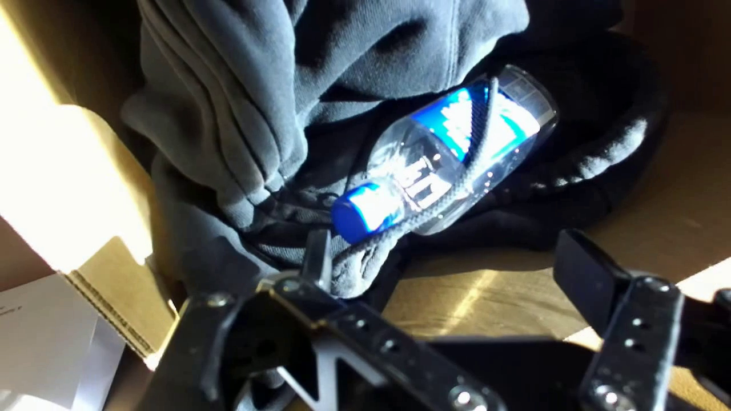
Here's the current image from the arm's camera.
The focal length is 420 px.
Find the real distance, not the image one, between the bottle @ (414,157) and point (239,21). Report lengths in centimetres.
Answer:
11.3 centimetres
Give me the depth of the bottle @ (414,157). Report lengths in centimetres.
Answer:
23.9 centimetres
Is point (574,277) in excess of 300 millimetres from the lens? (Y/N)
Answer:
N
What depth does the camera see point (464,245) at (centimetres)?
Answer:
30.8 centimetres
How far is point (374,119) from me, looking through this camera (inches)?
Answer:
10.3 inches
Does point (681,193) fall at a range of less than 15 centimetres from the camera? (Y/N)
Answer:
N
